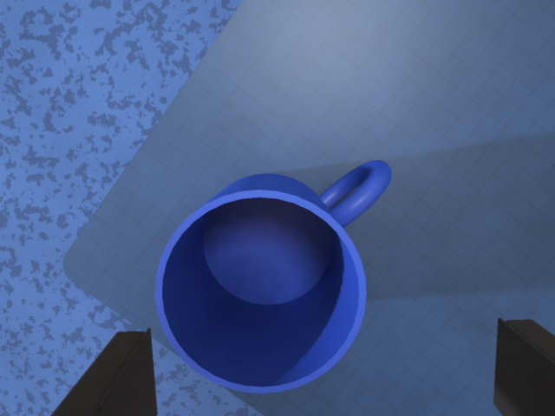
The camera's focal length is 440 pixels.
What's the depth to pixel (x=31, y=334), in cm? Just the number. 29.6
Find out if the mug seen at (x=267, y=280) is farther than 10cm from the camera yes
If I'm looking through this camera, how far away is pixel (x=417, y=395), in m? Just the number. 0.298
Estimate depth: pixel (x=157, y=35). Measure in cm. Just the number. 26.8
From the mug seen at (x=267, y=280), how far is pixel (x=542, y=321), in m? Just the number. 0.183
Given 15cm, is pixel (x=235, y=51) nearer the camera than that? no
